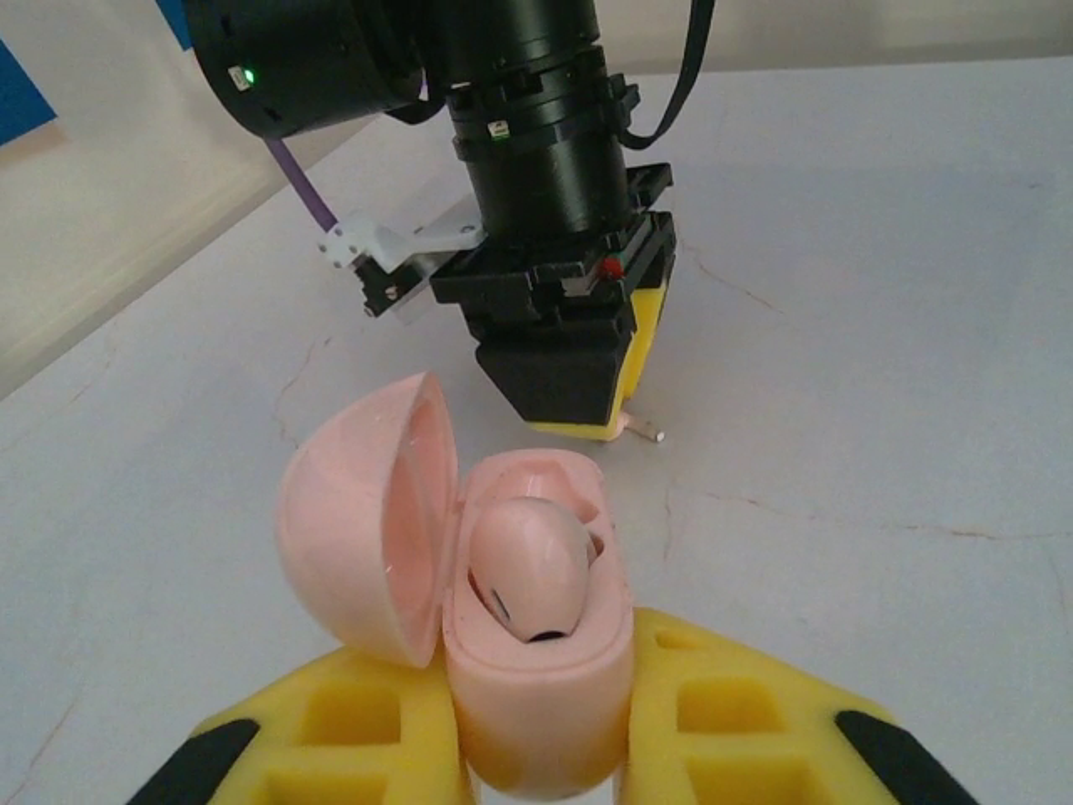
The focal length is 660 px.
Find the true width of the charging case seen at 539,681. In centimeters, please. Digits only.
4.5
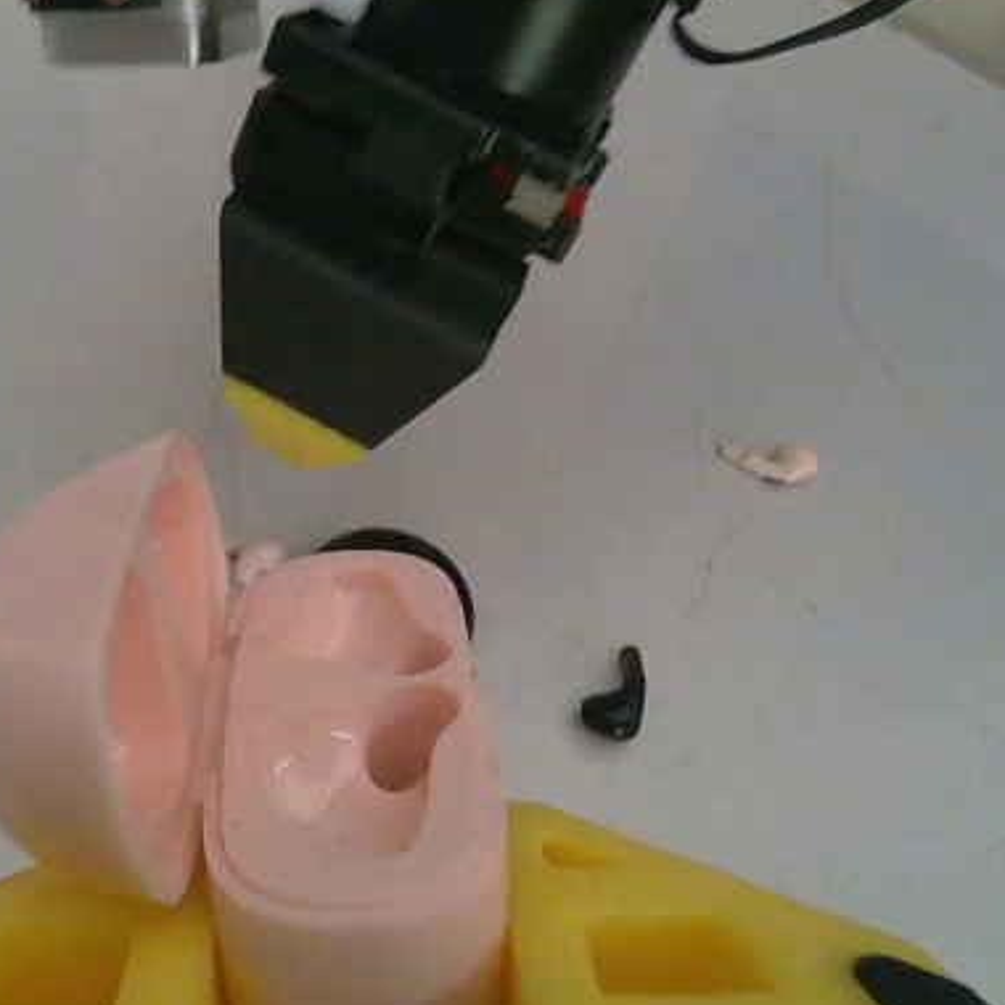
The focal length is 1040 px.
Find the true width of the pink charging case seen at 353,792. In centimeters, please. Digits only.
4.5
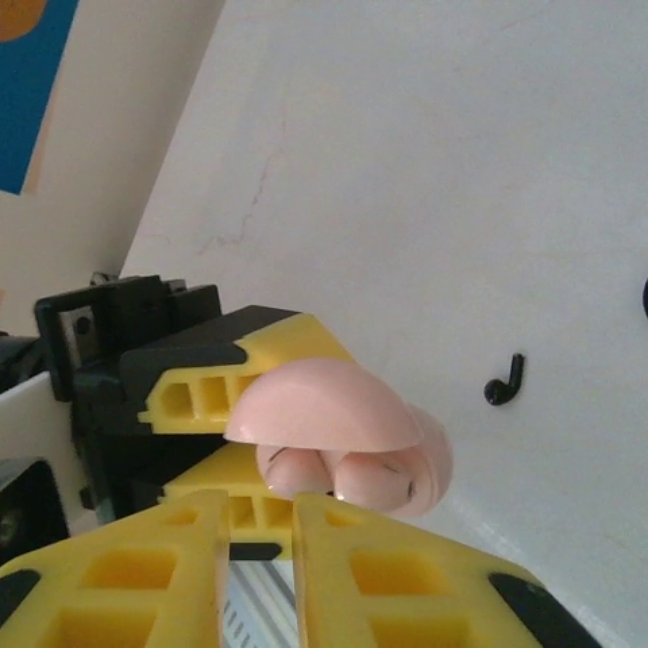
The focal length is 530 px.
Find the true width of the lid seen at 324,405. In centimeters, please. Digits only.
2.4
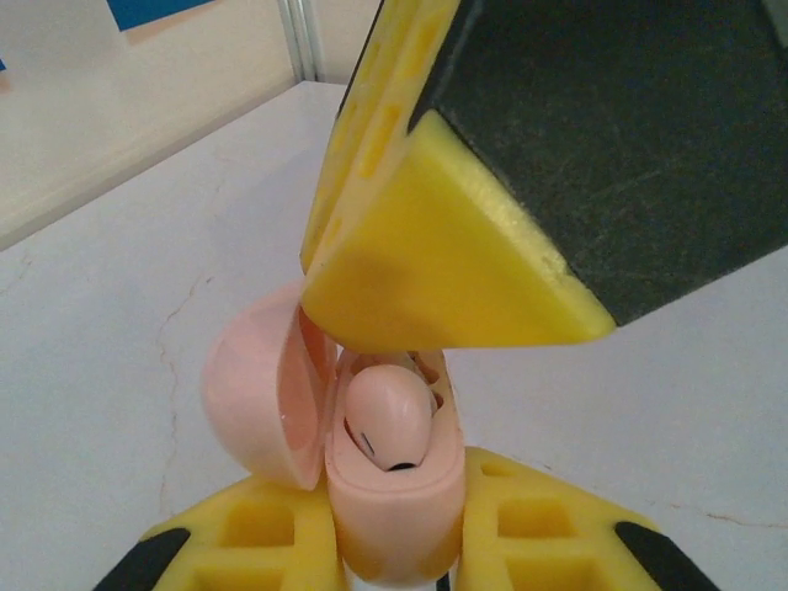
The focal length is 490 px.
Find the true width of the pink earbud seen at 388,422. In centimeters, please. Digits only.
1.3
